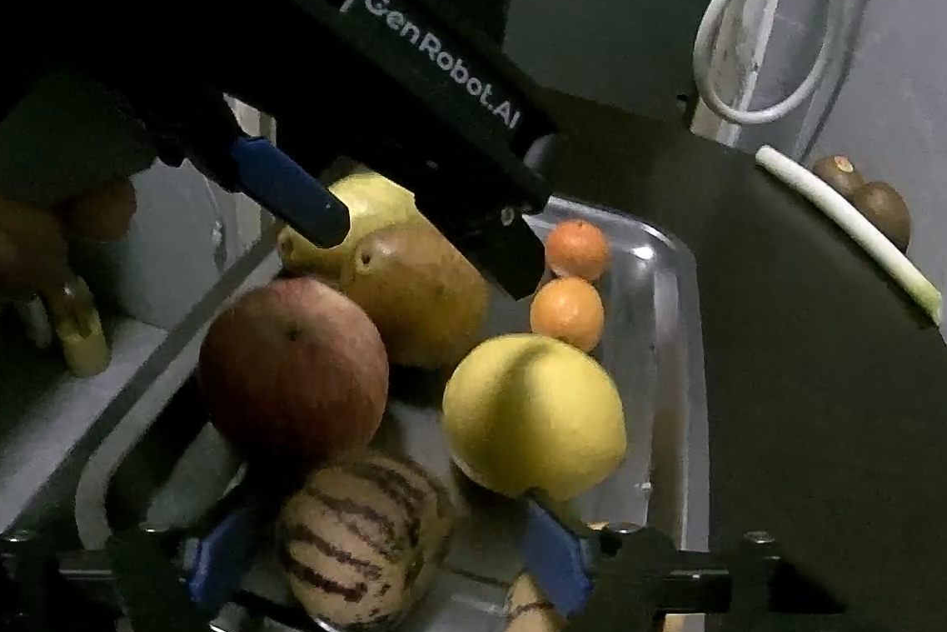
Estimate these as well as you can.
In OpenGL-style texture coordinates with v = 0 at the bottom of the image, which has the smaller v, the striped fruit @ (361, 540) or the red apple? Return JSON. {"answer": "the striped fruit"}
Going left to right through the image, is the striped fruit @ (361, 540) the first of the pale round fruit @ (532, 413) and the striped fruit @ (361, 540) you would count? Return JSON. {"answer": "yes"}
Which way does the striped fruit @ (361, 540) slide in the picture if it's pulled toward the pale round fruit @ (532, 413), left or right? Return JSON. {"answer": "right"}
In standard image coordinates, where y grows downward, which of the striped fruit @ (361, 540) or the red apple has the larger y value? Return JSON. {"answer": "the striped fruit"}
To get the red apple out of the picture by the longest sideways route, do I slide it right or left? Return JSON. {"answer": "right"}
